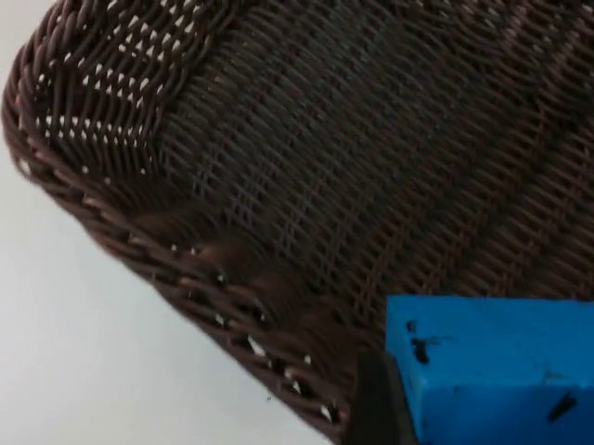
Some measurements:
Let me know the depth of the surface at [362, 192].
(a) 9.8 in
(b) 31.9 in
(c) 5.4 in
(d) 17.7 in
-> (a) 9.8 in
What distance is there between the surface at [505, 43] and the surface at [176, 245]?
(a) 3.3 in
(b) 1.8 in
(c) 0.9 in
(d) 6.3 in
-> (d) 6.3 in
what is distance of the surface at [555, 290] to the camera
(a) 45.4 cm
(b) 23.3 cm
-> (b) 23.3 cm
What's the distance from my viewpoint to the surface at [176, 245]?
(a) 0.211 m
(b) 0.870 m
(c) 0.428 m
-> (a) 0.211 m
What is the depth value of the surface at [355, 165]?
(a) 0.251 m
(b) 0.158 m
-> (a) 0.251 m
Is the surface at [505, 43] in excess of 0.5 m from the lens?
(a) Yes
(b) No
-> (b) No
